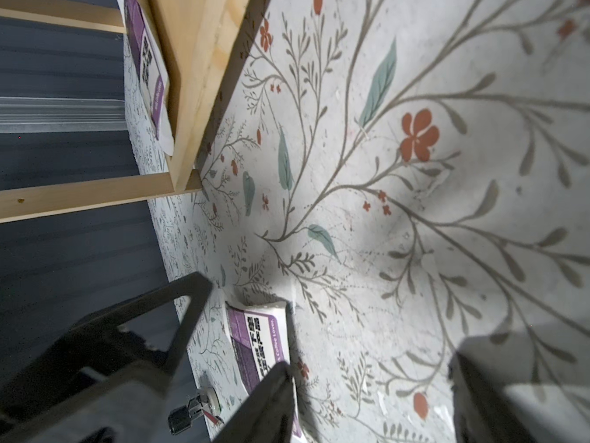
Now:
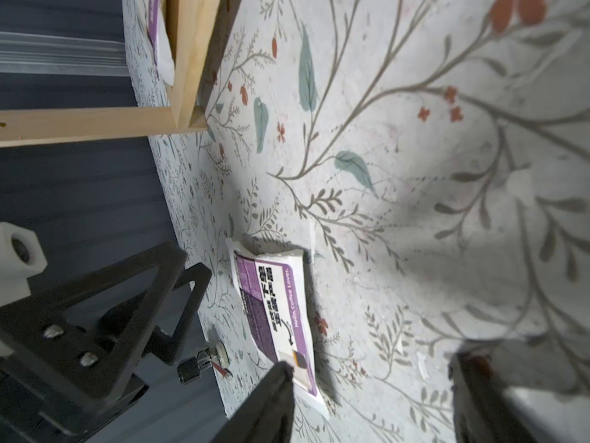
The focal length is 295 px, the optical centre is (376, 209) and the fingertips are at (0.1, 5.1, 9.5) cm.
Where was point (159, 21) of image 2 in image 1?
[162, 110]
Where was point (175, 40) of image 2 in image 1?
[175, 125]
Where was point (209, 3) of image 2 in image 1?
[205, 105]
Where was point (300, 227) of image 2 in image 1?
[282, 282]
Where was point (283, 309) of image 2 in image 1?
[270, 356]
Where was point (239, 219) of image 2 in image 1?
[230, 271]
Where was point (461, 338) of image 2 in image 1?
[406, 378]
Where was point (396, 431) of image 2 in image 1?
out of view
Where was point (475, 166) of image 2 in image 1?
[402, 248]
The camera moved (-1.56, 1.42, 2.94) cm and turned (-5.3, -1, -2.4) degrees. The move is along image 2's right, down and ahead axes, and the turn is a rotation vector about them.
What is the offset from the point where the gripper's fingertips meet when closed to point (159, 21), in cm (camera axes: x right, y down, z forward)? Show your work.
Same point in image 1: (162, 110)
Lens distortion: small, but non-square pixels can throw off triangulation
Depth by eye ≈ 18.5 cm
Right of the camera ≈ -13.7 cm
Down from the camera ≈ -11.0 cm
Offset = (right, down, depth) - fingertips = (-13.7, -11.0, 18.5) - (0.1, 5.1, 9.5) = (-13.8, -16.1, 9.0) cm
Would the fingertips close on that exact spot? no
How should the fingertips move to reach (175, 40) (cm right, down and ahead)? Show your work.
Same point in image 1: (175, 125)
Lens distortion: small, but non-square pixels can throw off triangulation
Depth by eye ≈ 18.5 cm
Right of the camera ≈ -12.7 cm
Down from the camera ≈ -9.8 cm
Offset = (right, down, depth) - fingertips = (-12.7, -9.8, 18.5) - (0.1, 5.1, 9.5) = (-12.8, -14.9, 9.0) cm
Would the fingertips close on that exact spot? no
